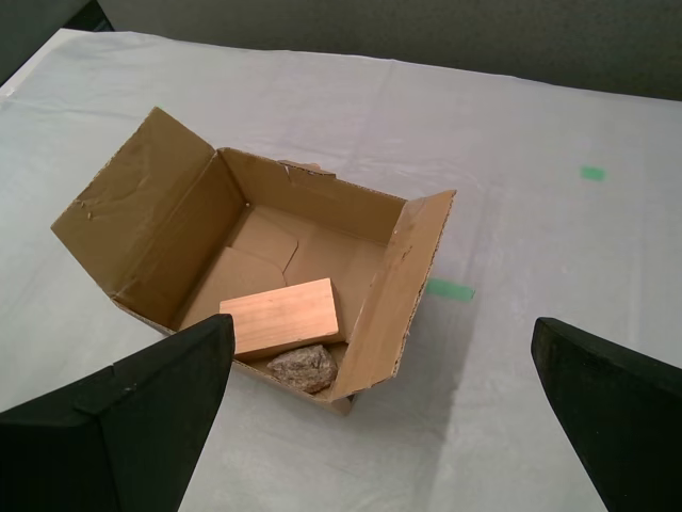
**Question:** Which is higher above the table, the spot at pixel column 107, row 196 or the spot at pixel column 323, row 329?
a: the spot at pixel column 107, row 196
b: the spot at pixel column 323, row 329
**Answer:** a

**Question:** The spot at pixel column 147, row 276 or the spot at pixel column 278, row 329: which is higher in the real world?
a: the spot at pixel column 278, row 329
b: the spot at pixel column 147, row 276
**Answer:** b

